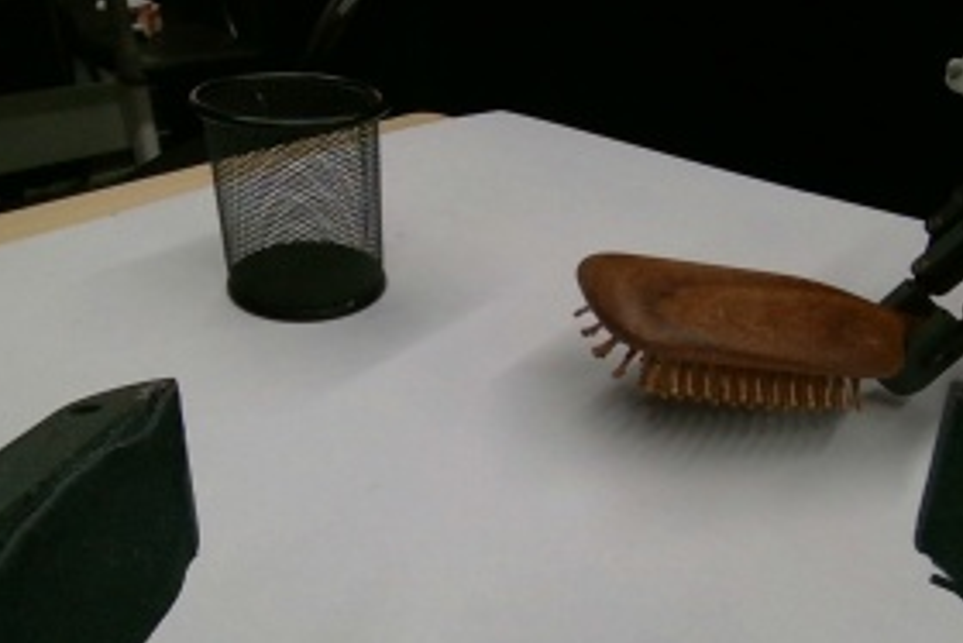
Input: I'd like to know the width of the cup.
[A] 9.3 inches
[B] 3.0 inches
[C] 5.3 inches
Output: B
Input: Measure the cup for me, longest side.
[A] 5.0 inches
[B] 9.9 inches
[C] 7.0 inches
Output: A
